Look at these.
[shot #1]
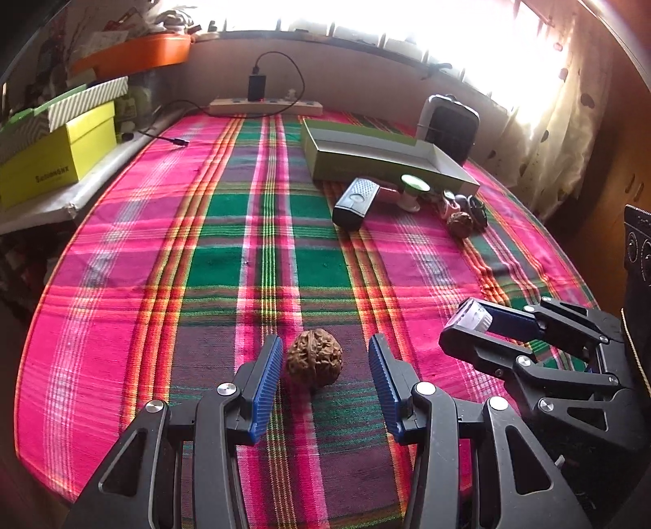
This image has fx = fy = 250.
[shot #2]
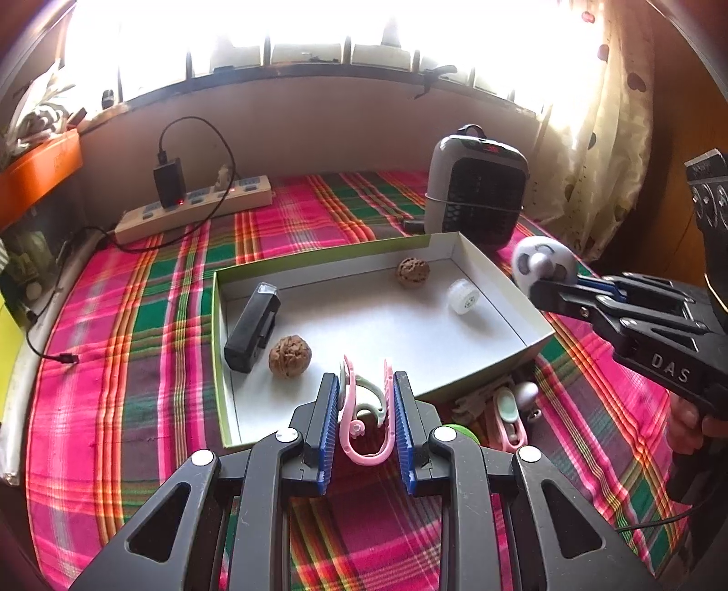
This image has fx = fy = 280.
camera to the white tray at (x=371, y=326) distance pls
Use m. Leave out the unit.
0.222
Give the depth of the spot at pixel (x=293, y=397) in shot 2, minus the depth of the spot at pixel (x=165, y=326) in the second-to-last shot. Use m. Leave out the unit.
0.047
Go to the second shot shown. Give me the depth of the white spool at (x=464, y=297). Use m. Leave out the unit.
0.223
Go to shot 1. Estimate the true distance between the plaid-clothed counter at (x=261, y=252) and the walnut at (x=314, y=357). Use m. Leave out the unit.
0.097
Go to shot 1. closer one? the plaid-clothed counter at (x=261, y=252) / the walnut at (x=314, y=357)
walnut
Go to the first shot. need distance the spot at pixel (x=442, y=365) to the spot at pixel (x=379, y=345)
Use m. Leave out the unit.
0.069
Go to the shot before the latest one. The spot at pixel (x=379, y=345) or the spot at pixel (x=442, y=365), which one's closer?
spot at pixel (x=379, y=345)
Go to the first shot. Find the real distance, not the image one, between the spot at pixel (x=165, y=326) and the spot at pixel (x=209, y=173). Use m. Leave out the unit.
0.192
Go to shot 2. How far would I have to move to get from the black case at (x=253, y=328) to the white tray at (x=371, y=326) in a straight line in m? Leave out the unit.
0.092
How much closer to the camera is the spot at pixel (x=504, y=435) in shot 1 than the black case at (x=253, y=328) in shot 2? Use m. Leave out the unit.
0.129
